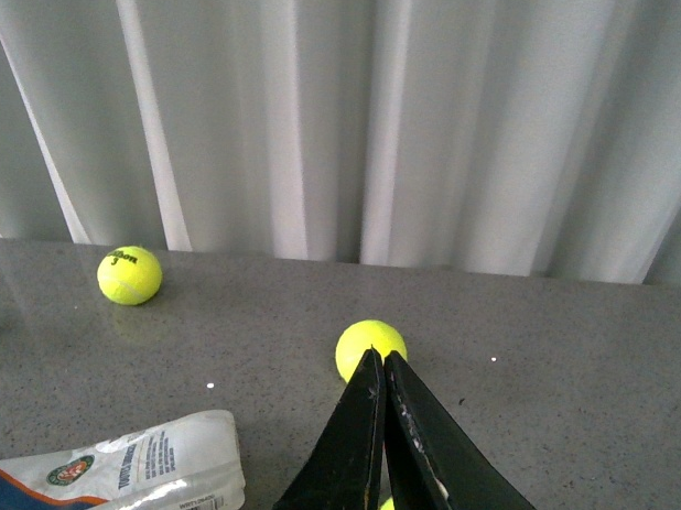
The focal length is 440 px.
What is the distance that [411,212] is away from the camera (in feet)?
1.92

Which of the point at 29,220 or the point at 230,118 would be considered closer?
the point at 230,118

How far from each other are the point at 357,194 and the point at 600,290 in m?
0.35

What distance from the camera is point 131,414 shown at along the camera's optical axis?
1.293 ft

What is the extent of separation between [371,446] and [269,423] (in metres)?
0.35

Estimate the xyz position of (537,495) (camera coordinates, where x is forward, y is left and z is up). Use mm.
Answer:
(343, -157, -191)

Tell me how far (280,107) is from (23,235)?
0.46 meters

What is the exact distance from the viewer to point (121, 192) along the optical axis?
2.037 feet

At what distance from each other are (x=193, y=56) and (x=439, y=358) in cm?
43.6

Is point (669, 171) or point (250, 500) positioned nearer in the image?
point (250, 500)

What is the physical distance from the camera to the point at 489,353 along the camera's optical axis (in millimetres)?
481

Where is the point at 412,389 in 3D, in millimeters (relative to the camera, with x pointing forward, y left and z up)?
(83, -14, -26)

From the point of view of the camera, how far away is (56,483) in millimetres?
280

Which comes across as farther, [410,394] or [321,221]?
[321,221]

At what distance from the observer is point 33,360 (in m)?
0.45

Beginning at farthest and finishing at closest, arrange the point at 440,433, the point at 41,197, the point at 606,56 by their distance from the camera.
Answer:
the point at 41,197 > the point at 606,56 > the point at 440,433

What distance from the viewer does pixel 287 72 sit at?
0.49 meters

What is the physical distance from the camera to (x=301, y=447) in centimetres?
36.9

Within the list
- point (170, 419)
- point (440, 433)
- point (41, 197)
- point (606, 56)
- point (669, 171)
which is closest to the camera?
point (440, 433)

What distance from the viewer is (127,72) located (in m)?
0.52

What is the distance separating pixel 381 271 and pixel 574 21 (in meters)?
0.36

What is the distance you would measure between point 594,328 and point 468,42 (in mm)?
363

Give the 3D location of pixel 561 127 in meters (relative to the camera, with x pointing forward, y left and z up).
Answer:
(0.496, -0.249, 0.144)
